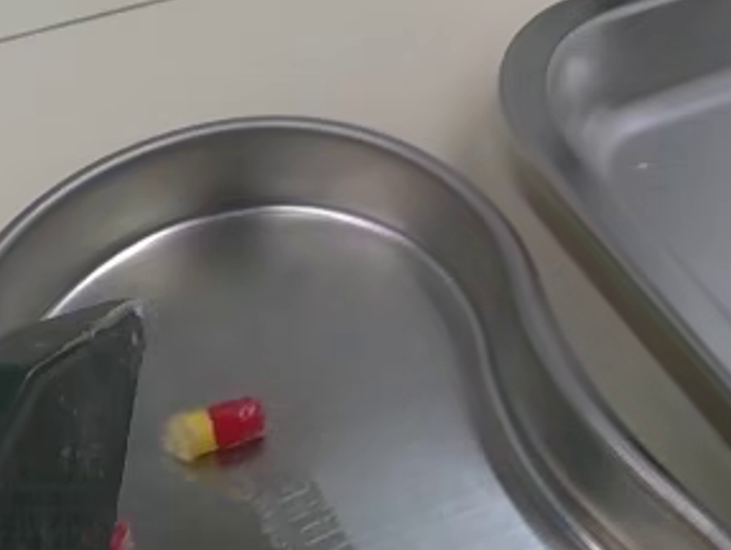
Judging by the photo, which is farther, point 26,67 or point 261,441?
point 26,67

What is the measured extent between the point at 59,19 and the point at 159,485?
0.148 metres

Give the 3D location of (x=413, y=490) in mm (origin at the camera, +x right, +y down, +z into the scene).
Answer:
(9, 37, 178)

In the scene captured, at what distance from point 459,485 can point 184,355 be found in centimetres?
5.8

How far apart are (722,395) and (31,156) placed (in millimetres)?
161

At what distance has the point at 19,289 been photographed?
0.629ft

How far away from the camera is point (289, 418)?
188 millimetres

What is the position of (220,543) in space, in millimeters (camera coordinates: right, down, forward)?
(-25, 45, 174)

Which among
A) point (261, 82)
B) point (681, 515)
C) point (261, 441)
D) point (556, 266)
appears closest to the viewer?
point (681, 515)

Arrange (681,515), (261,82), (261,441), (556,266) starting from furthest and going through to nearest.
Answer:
1. (261,82)
2. (556,266)
3. (261,441)
4. (681,515)

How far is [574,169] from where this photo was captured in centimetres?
20.8

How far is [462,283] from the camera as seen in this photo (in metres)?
0.201

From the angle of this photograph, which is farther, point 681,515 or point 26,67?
point 26,67

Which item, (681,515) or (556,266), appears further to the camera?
(556,266)

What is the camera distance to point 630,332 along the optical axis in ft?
0.678

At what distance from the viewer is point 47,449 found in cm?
7.6

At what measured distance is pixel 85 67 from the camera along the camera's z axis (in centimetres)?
25.9

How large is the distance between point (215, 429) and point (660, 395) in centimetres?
8.6

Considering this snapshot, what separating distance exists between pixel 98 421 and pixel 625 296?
5.38 inches

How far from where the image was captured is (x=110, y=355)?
0.304 feet

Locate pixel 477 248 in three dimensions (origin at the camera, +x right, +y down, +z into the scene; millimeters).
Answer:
(22, -6, 200)

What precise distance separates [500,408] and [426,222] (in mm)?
43

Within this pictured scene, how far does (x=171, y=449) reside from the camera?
184 mm
